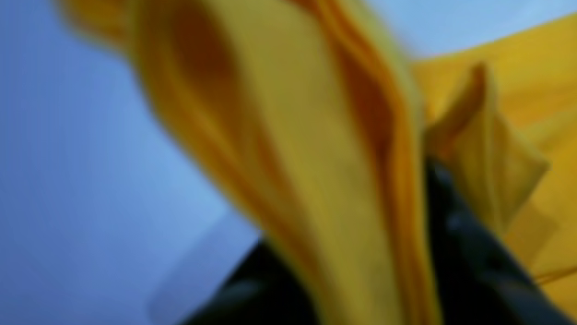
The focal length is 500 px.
Question: Please report the distance between the lens and pixel (22, 250). Measure in inches. Roughly is fine. Digits only.
Answer: 10

Question: Please report the distance between the lens and pixel (121, 259). Measure in inches. Roughly is fine. Digits only.
Answer: 9

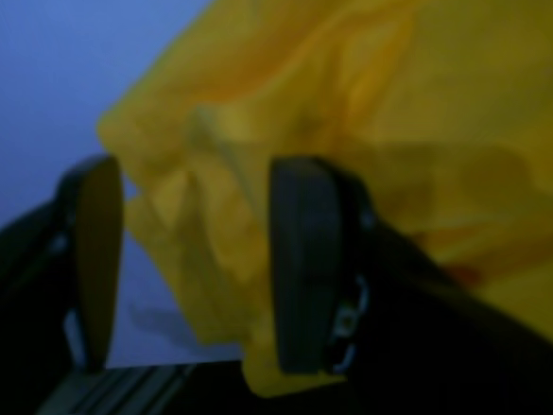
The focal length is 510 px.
Question: Please report the distance between the lens and pixel (56, 55). Measure in inches. Roughly is fine. Digits only.
Answer: 8

Question: Please report the distance between the lens and pixel (535, 14). Measure in inches. Roughly is fine. Digits only.
Answer: 5

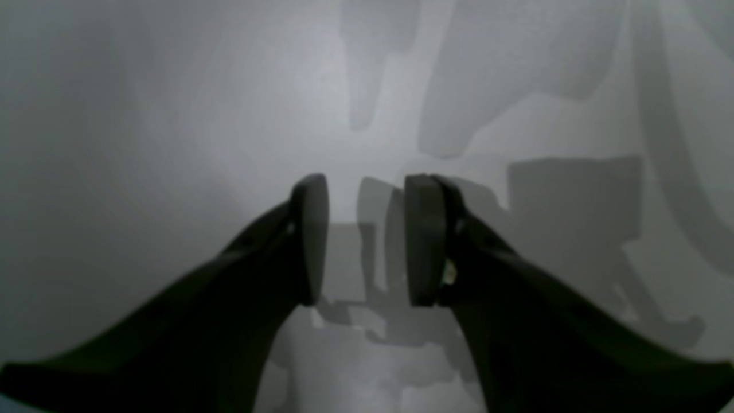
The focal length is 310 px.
Question: Please report the distance between the lens and pixel (97, 296). Measure in inches. Roughly is fine. Digits only.
Answer: 8

Question: Please report the distance between the lens and pixel (202, 276). Measure in inches. Roughly is fine. Digits only.
Answer: 3

